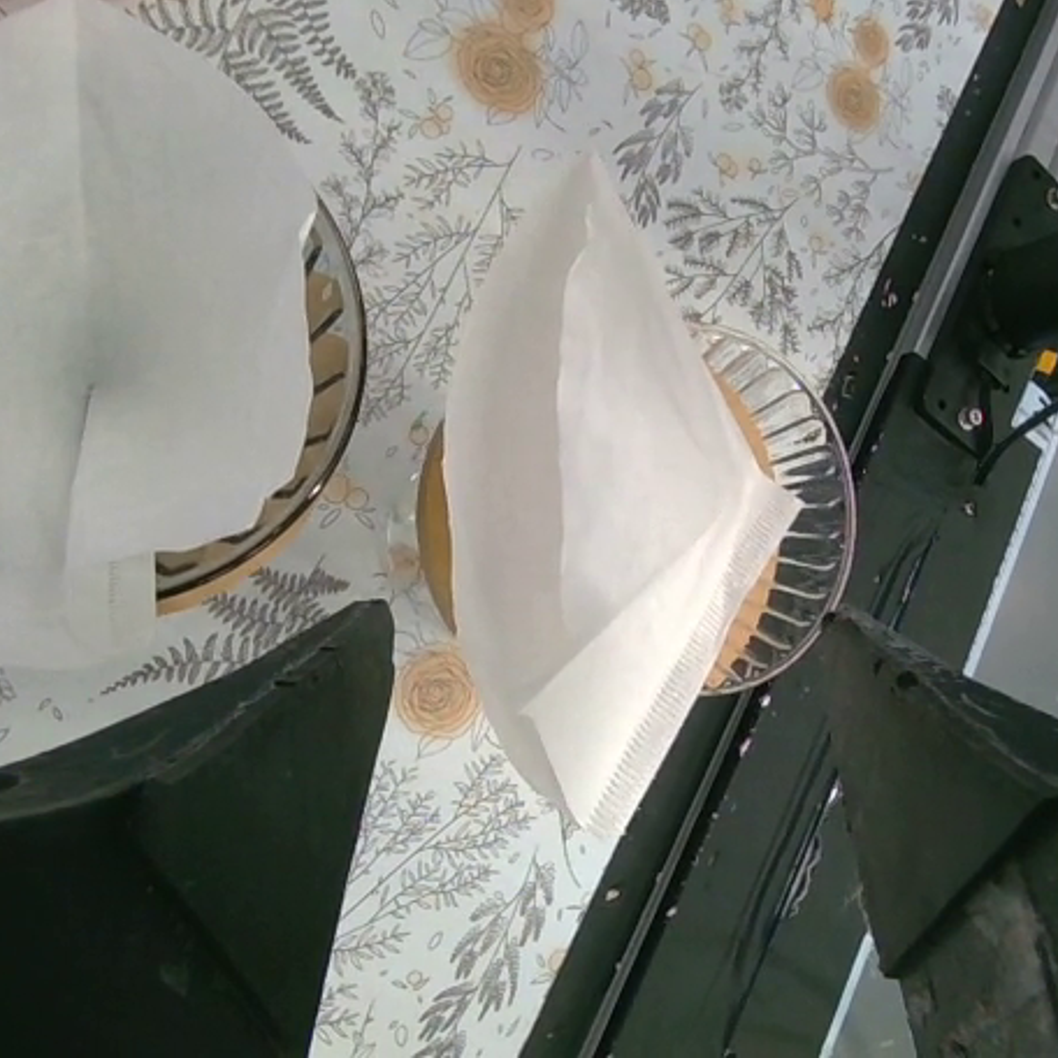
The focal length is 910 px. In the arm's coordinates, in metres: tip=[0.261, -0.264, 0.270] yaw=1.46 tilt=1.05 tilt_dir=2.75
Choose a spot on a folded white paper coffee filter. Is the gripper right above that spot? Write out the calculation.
Folded white paper coffee filter: pixel (599, 467)
Where the gripper would land: (528, 624)
Gap right in the picture ≈ 0.013 m
Gap up in the picture ≈ 0.032 m
Picture right, in the arm's axes = (cos(yaw), sin(yaw)) = (cos(1.46), sin(1.46)) = (0.111, 0.994)
Picture up, in the arm's axes = (-sin(yaw), cos(yaw)) = (-0.994, 0.111)
Move = gap right · picture right + gap up · picture up = 0.013 · (0.111, 0.994) + 0.032 · (-0.994, 0.111) = (-0.030, 0.016) m
Target = tip + move = (0.261, -0.264) + (-0.030, 0.016) = (0.231, -0.248) m
Distance to move = √((-0.030)² + 0.016²) = 0.034 m
Lined up (within 0.02 m)? 0.034 ≥ 0.02, so no
